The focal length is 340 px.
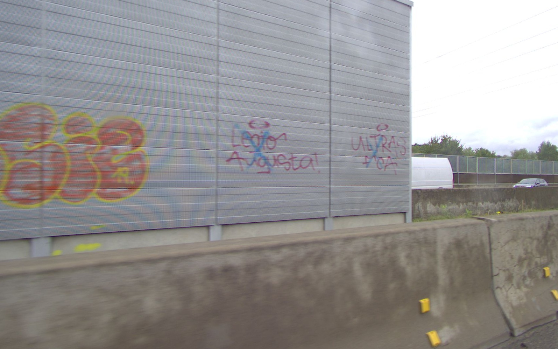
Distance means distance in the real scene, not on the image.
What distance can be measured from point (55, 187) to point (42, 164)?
277 mm

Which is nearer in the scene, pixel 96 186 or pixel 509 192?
pixel 96 186

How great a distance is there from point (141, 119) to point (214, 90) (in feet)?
3.41

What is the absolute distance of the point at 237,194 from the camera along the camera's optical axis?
4.96 metres

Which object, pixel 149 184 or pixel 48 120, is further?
pixel 149 184

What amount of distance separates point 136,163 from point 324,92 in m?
3.14

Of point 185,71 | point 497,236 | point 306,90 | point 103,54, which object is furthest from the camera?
point 306,90

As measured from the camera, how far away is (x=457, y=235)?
3.04 m

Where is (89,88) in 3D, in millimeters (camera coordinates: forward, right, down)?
(3980, -2193, -954)

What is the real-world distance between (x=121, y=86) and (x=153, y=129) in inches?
23.8

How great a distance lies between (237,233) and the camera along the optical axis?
501 centimetres

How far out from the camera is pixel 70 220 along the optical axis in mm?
3919

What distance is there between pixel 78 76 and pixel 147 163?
1.21 m

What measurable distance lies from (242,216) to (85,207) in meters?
1.99

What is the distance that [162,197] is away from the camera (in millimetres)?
4438

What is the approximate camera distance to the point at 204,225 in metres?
4.74

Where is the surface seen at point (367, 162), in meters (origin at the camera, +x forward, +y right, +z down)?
(6.23, 1.61, -0.21)

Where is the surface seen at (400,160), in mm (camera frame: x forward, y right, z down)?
(6682, 2359, -259)

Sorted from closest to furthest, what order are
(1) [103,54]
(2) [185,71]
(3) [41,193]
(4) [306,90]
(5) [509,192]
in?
(3) [41,193], (1) [103,54], (2) [185,71], (4) [306,90], (5) [509,192]

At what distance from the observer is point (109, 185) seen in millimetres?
4144

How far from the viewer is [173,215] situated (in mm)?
4536

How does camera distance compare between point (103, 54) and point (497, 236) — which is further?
point (103, 54)

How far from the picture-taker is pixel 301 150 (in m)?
5.51
